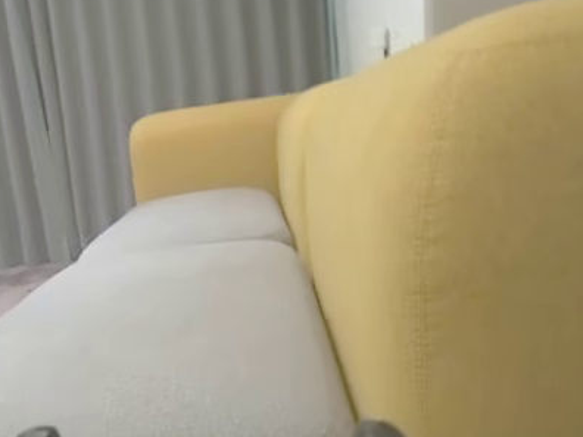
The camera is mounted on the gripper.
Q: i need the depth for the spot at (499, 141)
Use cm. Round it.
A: 55 cm
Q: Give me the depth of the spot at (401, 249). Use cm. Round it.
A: 59 cm
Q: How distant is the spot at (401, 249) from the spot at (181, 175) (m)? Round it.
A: 2.50 m
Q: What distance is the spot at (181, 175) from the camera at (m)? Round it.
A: 3.02 m
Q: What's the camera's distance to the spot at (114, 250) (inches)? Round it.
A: 67 in
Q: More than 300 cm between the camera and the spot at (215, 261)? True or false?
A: false
